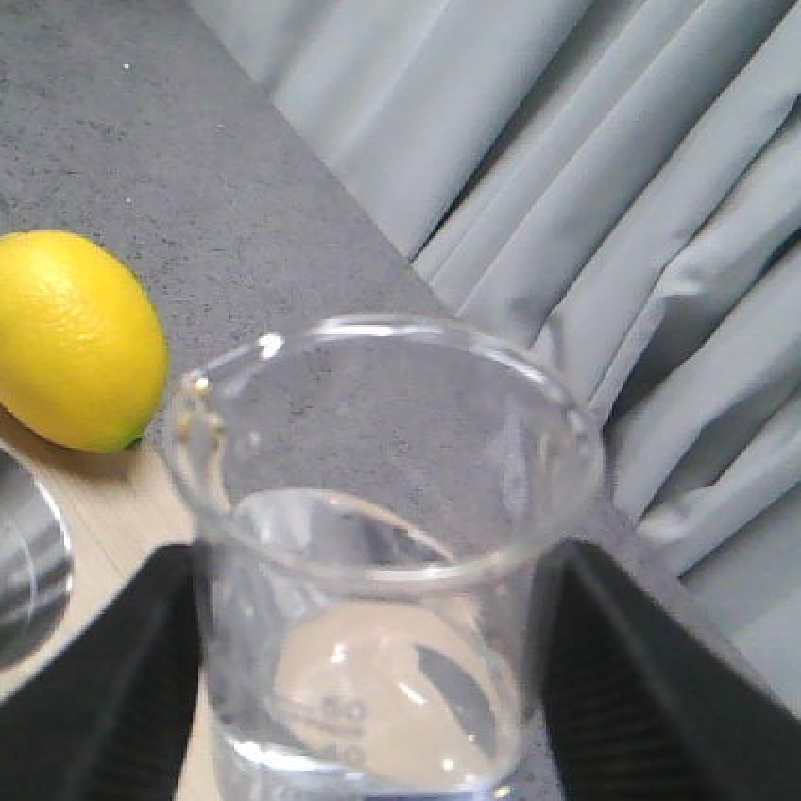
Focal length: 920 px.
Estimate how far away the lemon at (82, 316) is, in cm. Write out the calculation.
Actual span: about 6.5 cm
Opposite edges: (8, 409), (124, 264)
Span in the image = sqrt((124 - 8)^2 + (409 - 264)^2) = 186 px
Distance = focal length * actual span / span in the image = 920 * 6.5 / 186 = 32.2 cm
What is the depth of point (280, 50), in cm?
75.3
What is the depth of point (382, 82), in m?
0.696
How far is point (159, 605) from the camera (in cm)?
9.5
